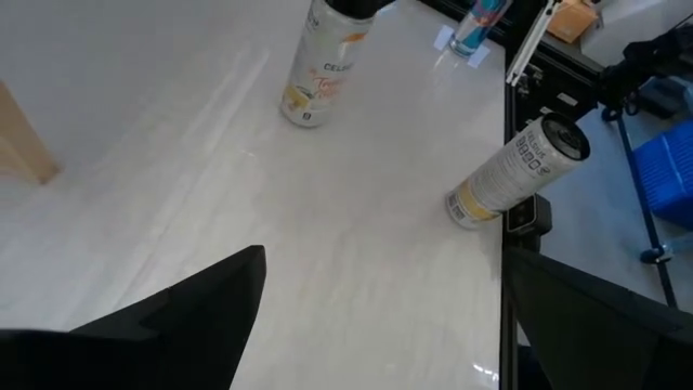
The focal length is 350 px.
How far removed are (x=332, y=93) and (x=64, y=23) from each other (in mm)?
297

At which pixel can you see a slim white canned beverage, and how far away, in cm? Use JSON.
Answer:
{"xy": [315, 69], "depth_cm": 34.6}

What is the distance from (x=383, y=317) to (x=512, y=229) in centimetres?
20.6

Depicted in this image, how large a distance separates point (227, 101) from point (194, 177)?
0.348ft

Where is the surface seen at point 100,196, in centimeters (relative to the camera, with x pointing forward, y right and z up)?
(30.3, -21.8, 0.2)

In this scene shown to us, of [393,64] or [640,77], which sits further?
[640,77]

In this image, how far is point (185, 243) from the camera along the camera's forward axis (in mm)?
310

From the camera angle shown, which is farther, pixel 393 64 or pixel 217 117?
pixel 393 64

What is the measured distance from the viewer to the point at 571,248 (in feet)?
5.486

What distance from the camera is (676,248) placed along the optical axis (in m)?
1.817

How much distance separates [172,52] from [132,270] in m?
0.258

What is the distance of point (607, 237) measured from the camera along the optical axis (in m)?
1.817

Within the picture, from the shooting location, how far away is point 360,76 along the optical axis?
0.497m

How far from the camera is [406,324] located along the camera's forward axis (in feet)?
1.135

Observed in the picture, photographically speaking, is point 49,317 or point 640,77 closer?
point 49,317

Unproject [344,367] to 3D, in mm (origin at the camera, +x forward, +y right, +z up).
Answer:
(308, -4, -149)

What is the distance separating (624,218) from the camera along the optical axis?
1955 millimetres

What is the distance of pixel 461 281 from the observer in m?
0.393
